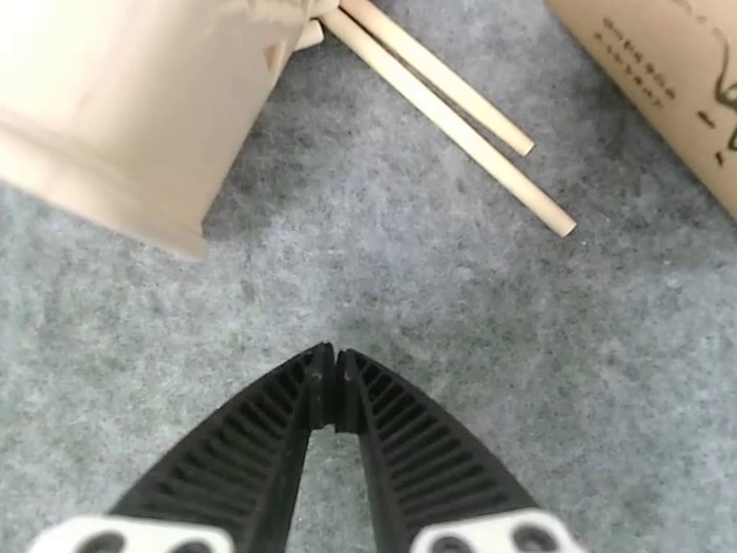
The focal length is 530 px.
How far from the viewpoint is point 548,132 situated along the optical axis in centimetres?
17.1

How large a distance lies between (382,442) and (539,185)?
106 mm

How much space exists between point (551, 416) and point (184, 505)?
0.126 m

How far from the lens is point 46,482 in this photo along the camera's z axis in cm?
16.3

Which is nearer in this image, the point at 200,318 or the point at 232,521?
the point at 232,521

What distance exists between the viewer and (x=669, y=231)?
17.3cm

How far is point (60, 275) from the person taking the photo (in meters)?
0.166

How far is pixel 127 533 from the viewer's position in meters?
0.071

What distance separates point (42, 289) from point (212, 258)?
0.174 ft

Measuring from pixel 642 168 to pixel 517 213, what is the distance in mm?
43

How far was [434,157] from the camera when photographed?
0.170 m

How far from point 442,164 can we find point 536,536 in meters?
0.119

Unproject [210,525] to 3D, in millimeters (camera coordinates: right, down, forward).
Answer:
(-23, 36, 78)

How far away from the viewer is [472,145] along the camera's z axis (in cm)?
16.9

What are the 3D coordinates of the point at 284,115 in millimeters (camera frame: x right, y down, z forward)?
(-27, -51, 169)

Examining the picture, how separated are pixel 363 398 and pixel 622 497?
0.361ft

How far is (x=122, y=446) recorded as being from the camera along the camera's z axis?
0.165 m

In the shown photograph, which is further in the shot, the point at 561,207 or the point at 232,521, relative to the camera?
the point at 561,207

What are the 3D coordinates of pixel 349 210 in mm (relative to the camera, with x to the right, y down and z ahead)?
(-6, -21, 170)

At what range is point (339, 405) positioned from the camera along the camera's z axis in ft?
0.430

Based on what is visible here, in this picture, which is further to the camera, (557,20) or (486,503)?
(557,20)
